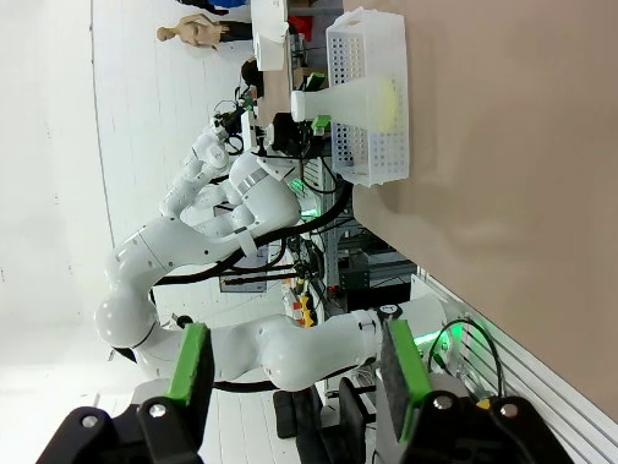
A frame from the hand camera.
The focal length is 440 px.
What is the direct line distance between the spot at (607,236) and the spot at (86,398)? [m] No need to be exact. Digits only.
4.3
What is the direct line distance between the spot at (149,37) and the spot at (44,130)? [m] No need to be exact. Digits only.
1.6
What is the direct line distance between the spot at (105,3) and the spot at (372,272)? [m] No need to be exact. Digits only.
4.2
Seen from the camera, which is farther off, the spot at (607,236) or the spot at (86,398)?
spot at (86,398)
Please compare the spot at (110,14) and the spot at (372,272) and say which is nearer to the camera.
spot at (372,272)
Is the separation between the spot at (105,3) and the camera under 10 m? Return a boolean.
True
